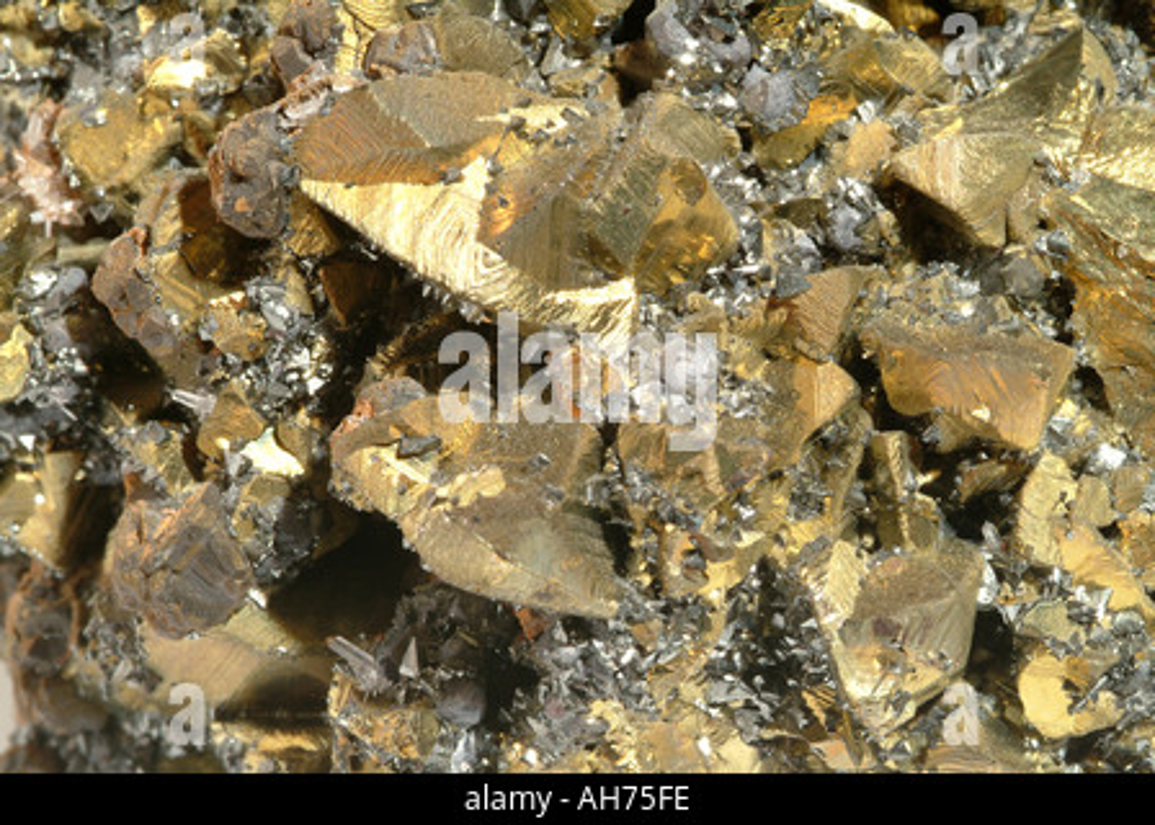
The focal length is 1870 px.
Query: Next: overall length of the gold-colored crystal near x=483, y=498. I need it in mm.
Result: Around 14 millimeters
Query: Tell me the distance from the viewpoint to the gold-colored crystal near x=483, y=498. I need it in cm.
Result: Around 8 centimeters
